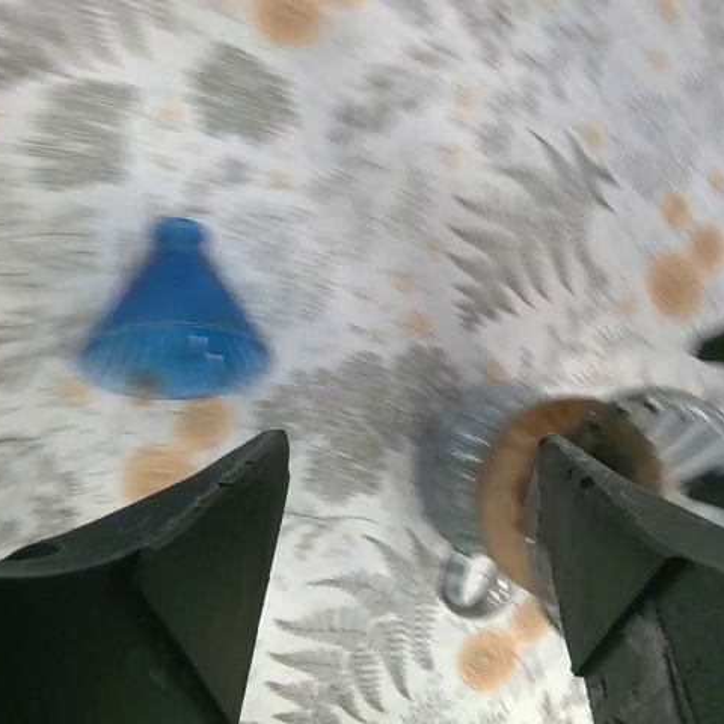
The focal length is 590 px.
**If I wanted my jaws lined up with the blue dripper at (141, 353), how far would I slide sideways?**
left by 0.152 meters

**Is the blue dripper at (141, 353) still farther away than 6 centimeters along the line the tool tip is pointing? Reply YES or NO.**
YES

